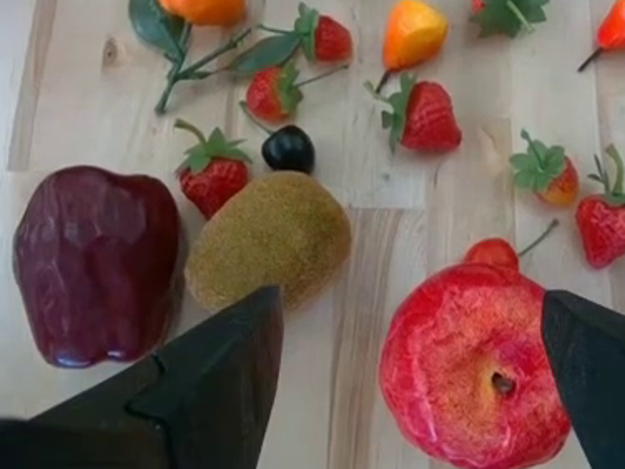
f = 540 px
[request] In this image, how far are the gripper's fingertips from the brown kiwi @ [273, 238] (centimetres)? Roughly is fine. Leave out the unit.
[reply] 11
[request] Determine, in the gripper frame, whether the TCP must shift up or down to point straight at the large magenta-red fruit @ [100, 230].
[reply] down
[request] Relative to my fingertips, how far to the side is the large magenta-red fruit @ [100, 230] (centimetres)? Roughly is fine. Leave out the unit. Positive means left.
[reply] 11
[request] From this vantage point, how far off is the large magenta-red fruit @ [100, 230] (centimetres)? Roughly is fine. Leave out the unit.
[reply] 21
